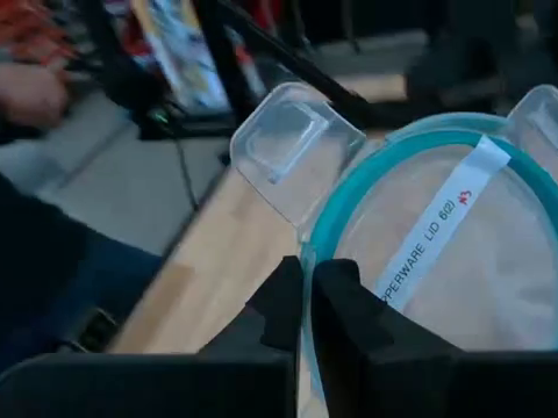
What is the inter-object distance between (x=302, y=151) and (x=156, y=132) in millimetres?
731

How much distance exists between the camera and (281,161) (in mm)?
121

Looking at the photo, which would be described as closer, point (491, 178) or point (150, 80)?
point (491, 178)

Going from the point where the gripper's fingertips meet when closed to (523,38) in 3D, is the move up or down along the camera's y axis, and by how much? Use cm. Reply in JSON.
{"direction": "up", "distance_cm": 10.4}

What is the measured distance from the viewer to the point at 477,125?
0.403 ft

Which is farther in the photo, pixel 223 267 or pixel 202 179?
pixel 202 179

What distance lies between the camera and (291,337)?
62mm

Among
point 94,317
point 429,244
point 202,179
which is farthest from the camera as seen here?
point 202,179

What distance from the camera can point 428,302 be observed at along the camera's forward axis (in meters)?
0.116

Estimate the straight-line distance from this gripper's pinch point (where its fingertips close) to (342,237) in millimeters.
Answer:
15

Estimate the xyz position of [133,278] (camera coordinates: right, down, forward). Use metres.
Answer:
(-0.197, 0.094, 0.506)

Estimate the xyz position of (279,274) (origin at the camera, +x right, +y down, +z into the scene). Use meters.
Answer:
(0.000, 0.016, 0.092)

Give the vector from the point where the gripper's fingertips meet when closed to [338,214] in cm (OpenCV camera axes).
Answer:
(0.9, -1.7, 0.0)

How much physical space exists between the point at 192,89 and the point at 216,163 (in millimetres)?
2117

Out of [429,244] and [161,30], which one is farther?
[161,30]

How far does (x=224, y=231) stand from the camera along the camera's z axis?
1.726 feet

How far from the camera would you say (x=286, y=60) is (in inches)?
22.00

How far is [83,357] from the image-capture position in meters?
0.035

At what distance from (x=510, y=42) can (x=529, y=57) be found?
12 millimetres

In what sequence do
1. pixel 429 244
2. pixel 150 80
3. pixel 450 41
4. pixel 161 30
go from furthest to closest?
pixel 161 30 → pixel 150 80 → pixel 450 41 → pixel 429 244

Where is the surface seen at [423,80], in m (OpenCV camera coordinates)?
(0.093, -0.083, 0.245)

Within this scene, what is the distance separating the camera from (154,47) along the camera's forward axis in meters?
2.375

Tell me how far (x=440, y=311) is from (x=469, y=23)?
16.6 centimetres

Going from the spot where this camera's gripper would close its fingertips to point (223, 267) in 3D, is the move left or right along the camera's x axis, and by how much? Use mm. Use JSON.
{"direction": "left", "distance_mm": 78}

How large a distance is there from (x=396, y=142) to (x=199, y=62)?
2.610 metres

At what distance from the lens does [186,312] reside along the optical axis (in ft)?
1.434

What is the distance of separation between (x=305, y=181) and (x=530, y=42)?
15.4cm
